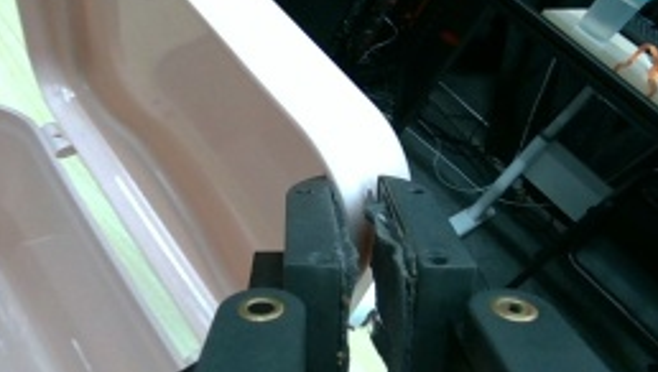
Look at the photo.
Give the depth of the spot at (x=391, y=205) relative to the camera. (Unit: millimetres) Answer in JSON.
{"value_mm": 100}

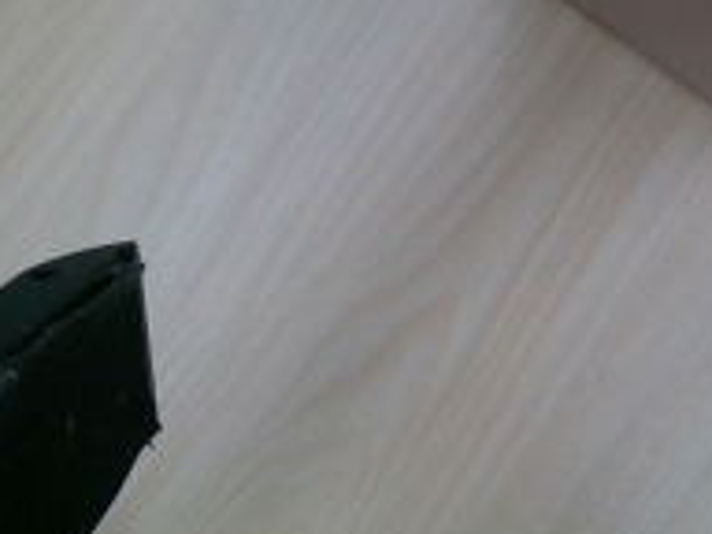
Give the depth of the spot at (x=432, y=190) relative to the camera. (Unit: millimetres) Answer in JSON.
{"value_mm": 285}

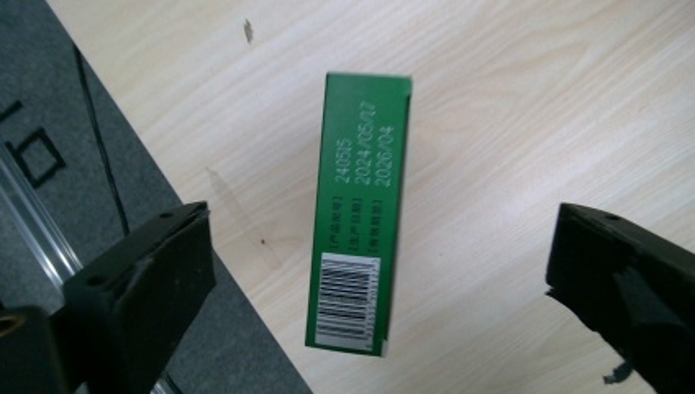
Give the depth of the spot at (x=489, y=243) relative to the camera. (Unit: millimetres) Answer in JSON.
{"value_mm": 255}

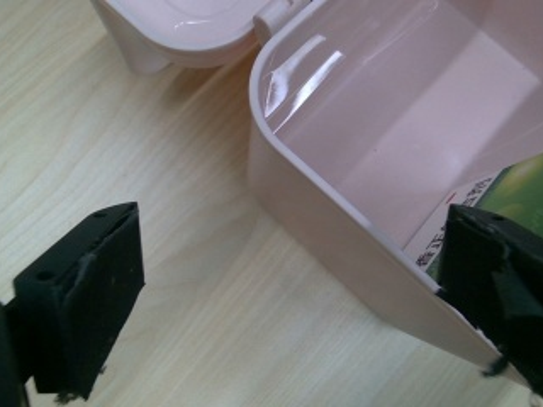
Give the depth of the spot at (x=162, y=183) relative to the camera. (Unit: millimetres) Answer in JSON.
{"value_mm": 235}

